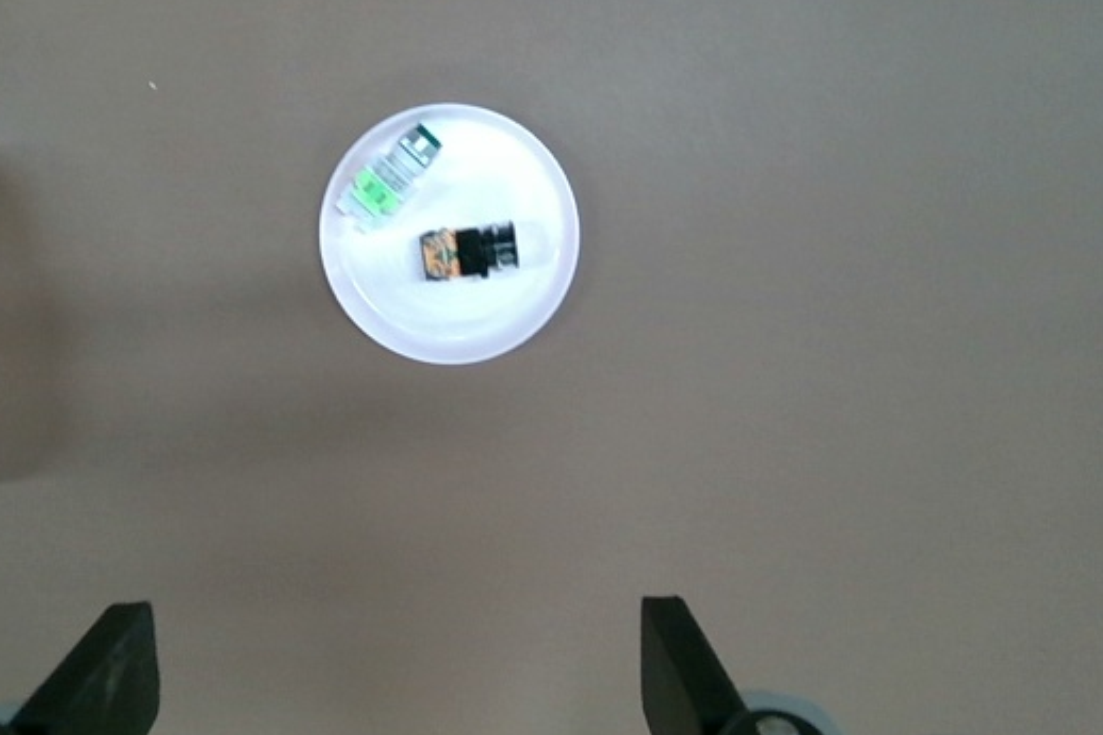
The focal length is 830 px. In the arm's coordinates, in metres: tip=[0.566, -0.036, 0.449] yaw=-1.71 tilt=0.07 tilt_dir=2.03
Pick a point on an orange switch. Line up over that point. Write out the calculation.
Orange switch: pixel (469, 254)
Where the gripper would land: (467, 300)
Error right in the picture ~ 0.002 m
Error up in the picture ~ 0.034 m
Picture right, in the arm's axes = (cos(yaw), sin(yaw)) = (cos(-1.71), sin(-1.71)) = (-0.139, -0.990)
Picture up, in the arm's axes = (-sin(yaw), cos(yaw)) = (0.990, -0.139)
Move = error right * picture right + error up * picture up = 0.002 * (-0.139, -0.990) + 0.034 * (0.990, -0.139) = (0.033, -0.007) m
Target = tip + move = (0.566, -0.036) + (0.033, -0.007) = (0.599, -0.043) m
Distance to move = sqrt(0.033**2 + (-0.007)**2) = 0.034 m
Lined up before the move (within 0.02 m)? 0.034 >= 0.02, so no
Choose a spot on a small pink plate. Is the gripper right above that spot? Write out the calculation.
Small pink plate: pixel (448, 344)
Where the gripper would land: (467, 300)
Error right in the picture ~ -0.015 m
Error up in the picture ~ -0.032 m
Picture right, in the arm's axes = (cos(yaw), sin(yaw)) = (cos(-1.71), sin(-1.71)) = (-0.139, -0.990)
Picture up, in the arm's axes = (-sin(yaw), cos(yaw)) = (0.990, -0.139)
Move = error right * picture right + error up * picture up = -0.015 * (-0.139, -0.990) + (-0.032) * (0.990, -0.139) = (-0.030, 0.019) m
Target = tip + move = (0.566, -0.036) + (-0.030, 0.019) = (0.536, -0.017) m
Distance to move = sqrt((-0.030)**2 + 0.019**2) = 0.036 m
Lined up (within 0.02 m)? 0.036 >= 0.02, so no
